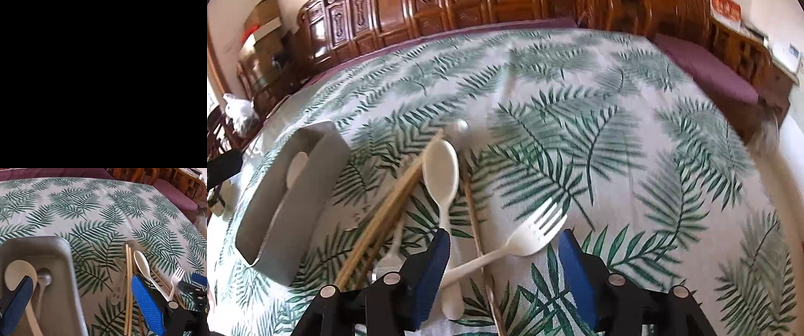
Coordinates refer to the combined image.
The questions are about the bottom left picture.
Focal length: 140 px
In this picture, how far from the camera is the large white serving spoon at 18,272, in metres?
0.200 metres
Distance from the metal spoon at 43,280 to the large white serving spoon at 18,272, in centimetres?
4.7 centimetres
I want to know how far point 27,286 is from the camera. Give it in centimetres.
9.7 centimetres
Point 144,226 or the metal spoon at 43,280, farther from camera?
point 144,226
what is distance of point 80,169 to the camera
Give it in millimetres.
939 millimetres
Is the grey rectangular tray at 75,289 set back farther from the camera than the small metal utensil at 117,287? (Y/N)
N
